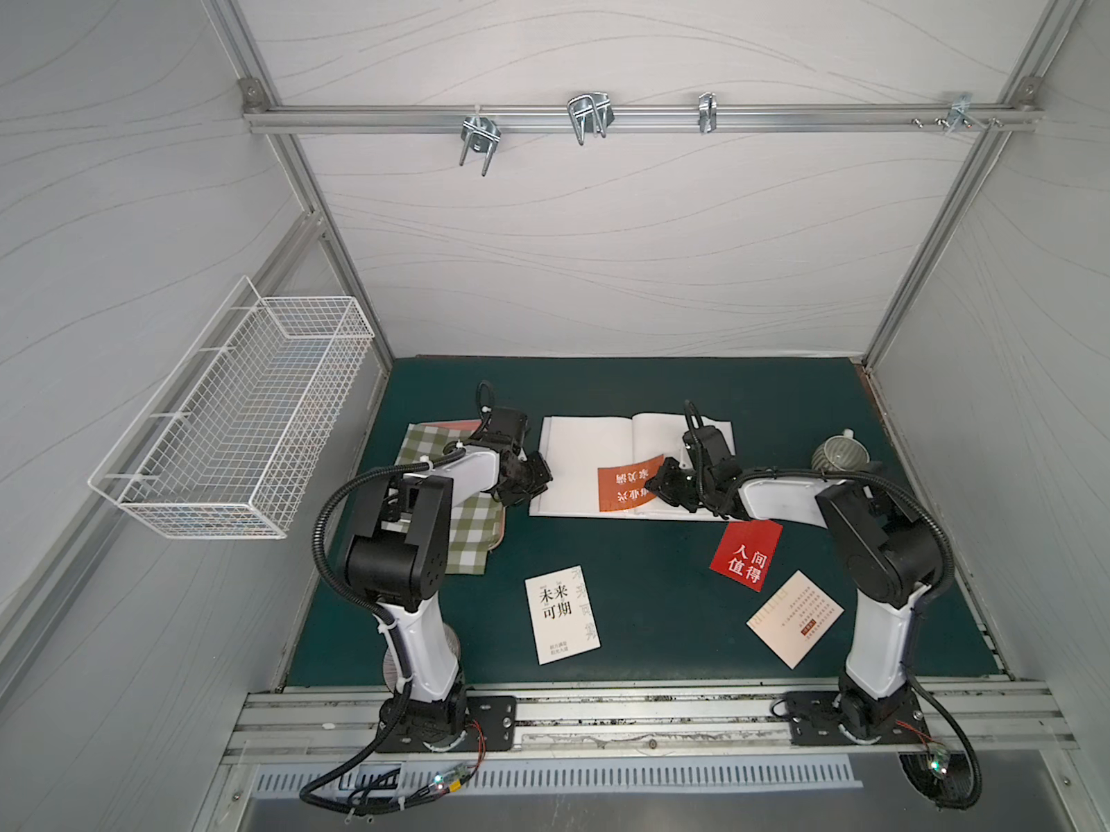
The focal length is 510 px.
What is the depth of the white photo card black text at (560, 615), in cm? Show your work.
Actual size ≈ 13.9 cm
Edge pixels: (549, 573), (570, 657)
Apparent size = √((570 − 549)² + (657 − 573)²) = 87 px
Depth = focal length × actual size ÷ apparent size = 510 × 13.9 ÷ 87 = 81.5 cm
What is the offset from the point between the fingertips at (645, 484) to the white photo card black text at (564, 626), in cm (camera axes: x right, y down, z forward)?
-14.4, 21.6, -14.0
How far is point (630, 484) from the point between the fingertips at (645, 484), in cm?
3.6
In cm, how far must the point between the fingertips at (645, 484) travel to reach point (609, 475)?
7.8
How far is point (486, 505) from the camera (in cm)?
98.3
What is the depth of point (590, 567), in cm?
91.1
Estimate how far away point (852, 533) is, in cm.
52.4
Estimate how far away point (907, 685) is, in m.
0.651
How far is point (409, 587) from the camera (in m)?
0.503
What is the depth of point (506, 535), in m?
0.949
